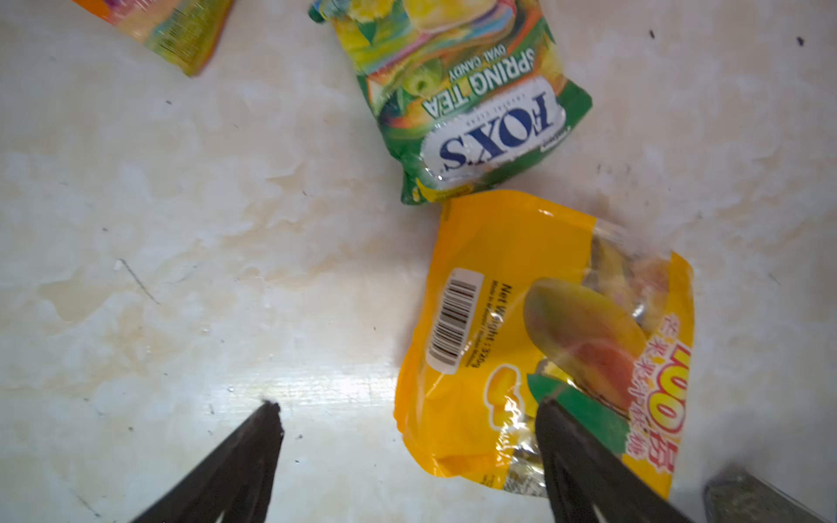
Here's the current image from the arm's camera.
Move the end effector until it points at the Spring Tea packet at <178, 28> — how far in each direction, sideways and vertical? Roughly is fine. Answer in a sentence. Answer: The gripper is lined up with the Spring Tea packet at <178, 28> once it moves 14cm to the left and 12cm up.
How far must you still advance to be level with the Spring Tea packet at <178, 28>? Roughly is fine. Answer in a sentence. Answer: The forward distance from the fingertips along the tool axis to the Spring Tea packet at <178, 28> is 14cm.
